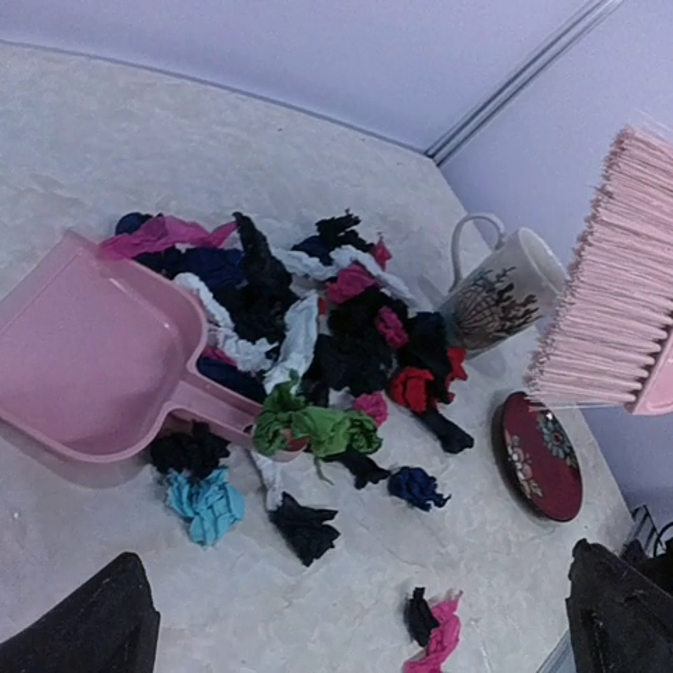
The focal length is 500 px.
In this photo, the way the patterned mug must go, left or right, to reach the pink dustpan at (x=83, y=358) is left.
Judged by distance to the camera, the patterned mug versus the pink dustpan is farther.
